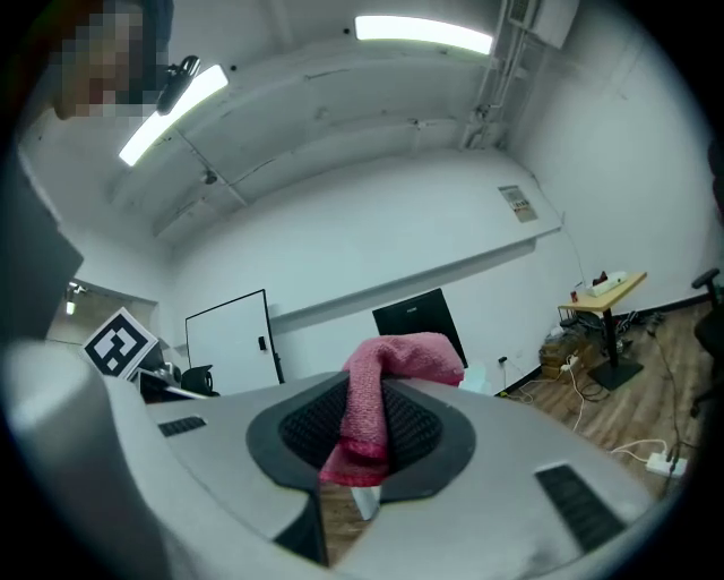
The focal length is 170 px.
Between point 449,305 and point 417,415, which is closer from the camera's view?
point 417,415

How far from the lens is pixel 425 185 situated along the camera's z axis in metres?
1.644

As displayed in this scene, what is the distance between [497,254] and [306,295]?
195.5 cm

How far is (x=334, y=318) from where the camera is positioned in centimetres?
152.5

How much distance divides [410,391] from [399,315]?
0.816 m

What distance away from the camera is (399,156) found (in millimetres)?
1792

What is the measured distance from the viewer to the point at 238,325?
1287 mm

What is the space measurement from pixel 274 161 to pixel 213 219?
3.992ft

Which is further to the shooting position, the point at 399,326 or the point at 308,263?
the point at 308,263

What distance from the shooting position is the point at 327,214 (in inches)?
64.63

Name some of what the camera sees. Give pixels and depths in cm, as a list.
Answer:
- pink cloth (365, 399): 8.6 cm

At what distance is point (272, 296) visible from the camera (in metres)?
1.480

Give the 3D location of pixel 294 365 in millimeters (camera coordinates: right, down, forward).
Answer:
(-651, 730, 1451)

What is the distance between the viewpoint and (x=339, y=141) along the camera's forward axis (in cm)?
149.9

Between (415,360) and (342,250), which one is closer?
(415,360)

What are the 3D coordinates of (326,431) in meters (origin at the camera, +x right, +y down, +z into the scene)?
(-0.020, 0.075, 0.073)

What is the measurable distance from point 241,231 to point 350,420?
2306mm

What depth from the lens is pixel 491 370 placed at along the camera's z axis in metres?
1.269
